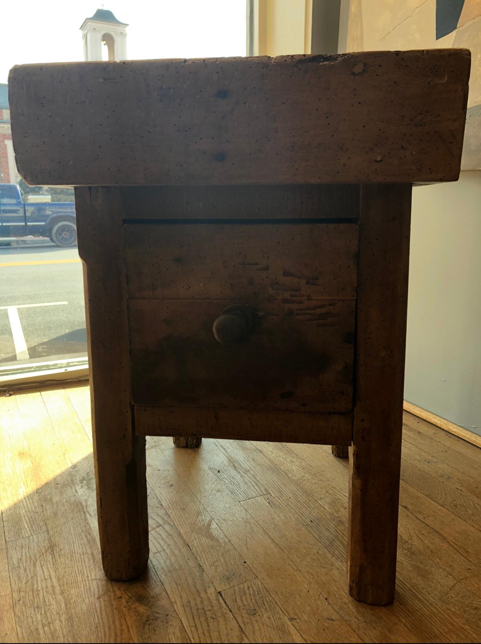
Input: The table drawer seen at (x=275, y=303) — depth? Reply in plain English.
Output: It's 1142 mm away.
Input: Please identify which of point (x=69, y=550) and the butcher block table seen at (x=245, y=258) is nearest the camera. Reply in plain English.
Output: The closer one is the butcher block table seen at (x=245, y=258).
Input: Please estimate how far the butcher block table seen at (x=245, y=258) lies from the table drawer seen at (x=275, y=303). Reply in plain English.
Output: Around 79 mm, point to point.
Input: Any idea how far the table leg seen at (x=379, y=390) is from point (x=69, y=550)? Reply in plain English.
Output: roughly 591 mm
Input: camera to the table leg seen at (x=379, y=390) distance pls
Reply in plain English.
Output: Roughly 1142 mm from the viewpoint.
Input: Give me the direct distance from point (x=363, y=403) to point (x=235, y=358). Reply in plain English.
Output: Roughly 199 mm in a straight line.
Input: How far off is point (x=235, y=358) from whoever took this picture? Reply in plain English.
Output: Estimated at 1164 mm.
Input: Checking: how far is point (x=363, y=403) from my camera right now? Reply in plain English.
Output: About 1149 mm from the camera.
